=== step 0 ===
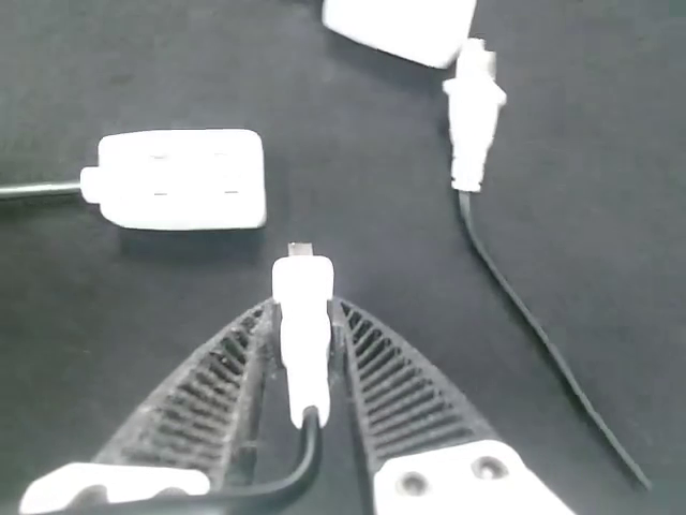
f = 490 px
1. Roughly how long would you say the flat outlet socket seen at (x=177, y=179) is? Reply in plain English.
It comes to about 5.9 cm.
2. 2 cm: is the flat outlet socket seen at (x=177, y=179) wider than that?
yes
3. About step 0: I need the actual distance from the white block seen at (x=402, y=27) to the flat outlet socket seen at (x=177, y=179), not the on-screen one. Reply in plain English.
They're about 9.7 cm apart.
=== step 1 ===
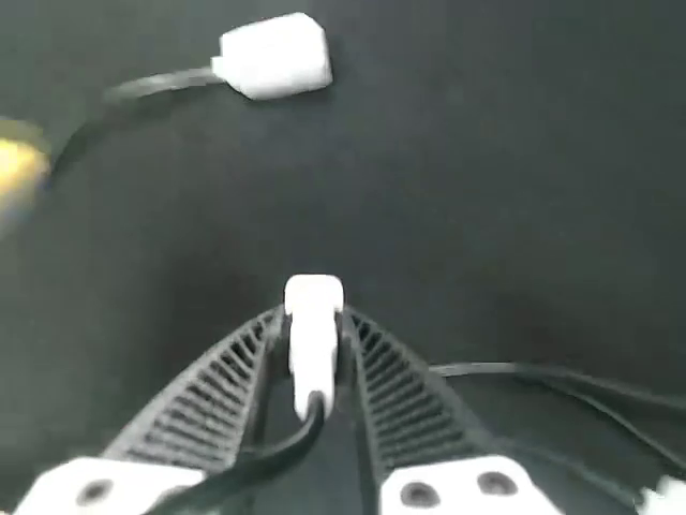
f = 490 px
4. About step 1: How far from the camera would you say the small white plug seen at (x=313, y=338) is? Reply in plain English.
Looks like 12.2 cm.
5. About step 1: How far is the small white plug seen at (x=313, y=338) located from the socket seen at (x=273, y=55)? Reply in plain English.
About 18.6 cm, straight-line.
